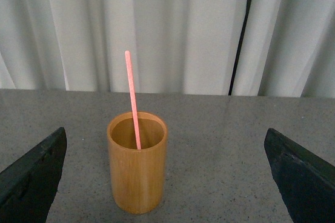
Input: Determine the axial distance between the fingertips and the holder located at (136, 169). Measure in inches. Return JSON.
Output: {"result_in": 5.2}
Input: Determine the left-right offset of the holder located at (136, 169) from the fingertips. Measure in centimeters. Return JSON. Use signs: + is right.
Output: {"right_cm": -1.5}
